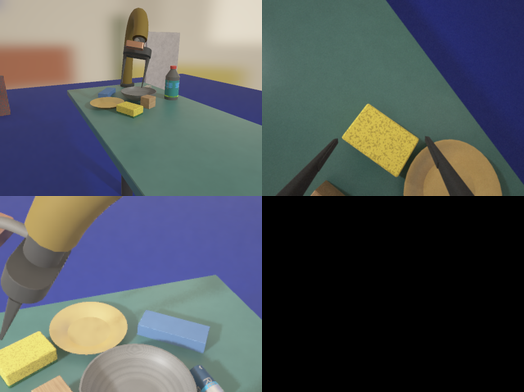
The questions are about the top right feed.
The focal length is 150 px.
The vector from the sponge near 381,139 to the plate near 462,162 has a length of 0.14 meters.
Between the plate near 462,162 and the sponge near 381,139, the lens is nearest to the sponge.
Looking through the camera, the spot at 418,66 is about 0.28 meters away.
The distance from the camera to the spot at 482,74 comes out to 1.36 meters.
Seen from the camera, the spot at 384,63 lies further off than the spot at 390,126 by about 0.06 meters.
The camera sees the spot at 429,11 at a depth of 1.47 meters.
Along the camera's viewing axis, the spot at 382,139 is 0.21 meters out.
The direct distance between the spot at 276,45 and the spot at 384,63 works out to 0.19 meters.
